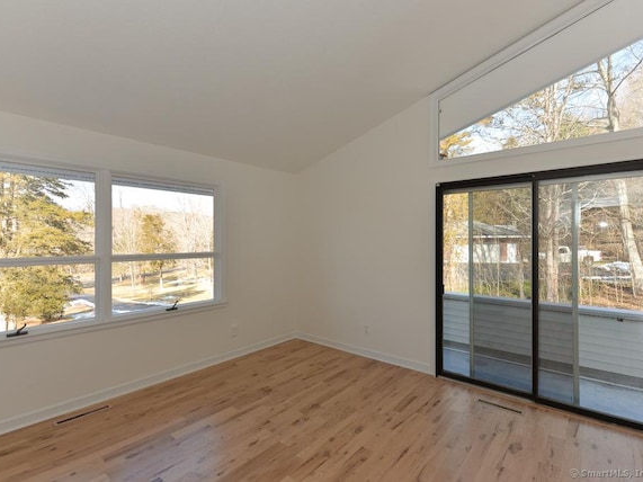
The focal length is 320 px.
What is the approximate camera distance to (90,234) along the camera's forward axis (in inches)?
115

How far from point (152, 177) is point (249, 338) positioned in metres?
2.28

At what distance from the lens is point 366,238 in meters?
4.05

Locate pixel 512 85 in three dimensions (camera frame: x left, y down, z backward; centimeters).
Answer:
(-189, -154, -307)

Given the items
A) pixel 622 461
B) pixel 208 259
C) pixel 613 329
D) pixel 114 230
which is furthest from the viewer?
pixel 208 259

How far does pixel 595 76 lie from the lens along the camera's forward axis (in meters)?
2.61

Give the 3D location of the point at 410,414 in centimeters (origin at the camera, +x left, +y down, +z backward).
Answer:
(-75, 146, -264)

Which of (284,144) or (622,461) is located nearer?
(622,461)

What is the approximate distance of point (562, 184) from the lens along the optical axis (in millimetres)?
2750

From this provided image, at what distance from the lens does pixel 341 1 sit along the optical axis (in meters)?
2.14

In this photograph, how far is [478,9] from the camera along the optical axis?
2.43 metres

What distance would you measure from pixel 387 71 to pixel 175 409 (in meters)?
3.59

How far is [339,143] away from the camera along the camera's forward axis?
13.8ft

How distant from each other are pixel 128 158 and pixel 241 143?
3.72ft

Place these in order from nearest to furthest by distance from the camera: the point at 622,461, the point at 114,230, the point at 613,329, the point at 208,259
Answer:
the point at 622,461 → the point at 613,329 → the point at 114,230 → the point at 208,259

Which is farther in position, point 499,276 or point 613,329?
point 499,276

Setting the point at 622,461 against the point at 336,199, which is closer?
the point at 622,461

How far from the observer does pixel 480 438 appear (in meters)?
2.31

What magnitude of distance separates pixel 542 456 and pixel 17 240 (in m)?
4.20

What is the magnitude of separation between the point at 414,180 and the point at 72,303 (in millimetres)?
3598

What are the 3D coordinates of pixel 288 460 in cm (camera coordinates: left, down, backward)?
(22, 146, -210)

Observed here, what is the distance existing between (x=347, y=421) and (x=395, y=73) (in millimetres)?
3140

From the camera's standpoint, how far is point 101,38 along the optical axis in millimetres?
2011
